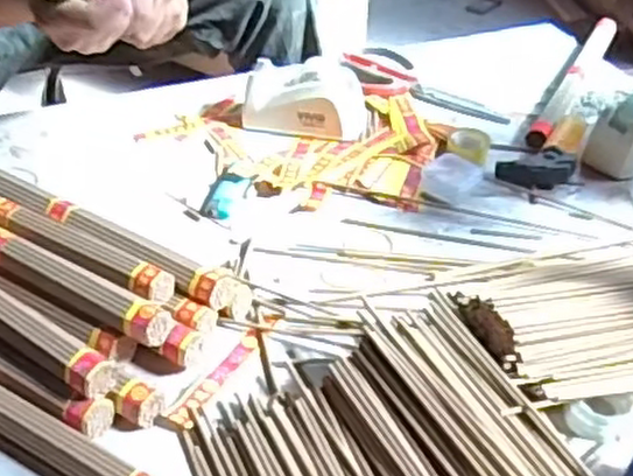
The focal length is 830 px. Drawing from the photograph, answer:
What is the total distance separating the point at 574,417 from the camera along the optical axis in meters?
0.533

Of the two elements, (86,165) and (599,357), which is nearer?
(599,357)

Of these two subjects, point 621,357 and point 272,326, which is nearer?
point 621,357

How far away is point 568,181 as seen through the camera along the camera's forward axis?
0.759m

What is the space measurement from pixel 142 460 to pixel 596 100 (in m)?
0.630

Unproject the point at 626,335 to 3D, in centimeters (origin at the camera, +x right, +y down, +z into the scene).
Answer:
(21.4, 6.7, 55.9)

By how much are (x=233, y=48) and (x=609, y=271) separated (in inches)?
25.73

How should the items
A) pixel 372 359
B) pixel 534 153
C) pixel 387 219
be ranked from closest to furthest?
1. pixel 372 359
2. pixel 387 219
3. pixel 534 153

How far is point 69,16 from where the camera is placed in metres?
0.702

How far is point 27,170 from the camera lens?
2.491 ft

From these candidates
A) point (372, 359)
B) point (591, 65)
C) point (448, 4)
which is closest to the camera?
point (372, 359)

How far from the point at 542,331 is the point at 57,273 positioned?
34.1 cm

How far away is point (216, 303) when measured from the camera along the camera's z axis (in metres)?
0.585

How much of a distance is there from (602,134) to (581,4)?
153.5cm

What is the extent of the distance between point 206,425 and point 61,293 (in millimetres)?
142

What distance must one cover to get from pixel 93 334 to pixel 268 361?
0.390 feet

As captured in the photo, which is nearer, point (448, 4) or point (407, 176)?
point (407, 176)

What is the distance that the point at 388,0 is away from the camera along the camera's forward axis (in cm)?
218.2

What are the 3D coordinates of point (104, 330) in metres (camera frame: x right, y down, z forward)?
(-0.142, 0.062, 0.556)

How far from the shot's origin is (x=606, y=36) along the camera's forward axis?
98.8 cm

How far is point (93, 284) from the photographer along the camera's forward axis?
579 mm

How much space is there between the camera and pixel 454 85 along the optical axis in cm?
97.0

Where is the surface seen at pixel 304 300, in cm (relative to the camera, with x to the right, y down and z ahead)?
(-0.9, 4.8, 62.9)
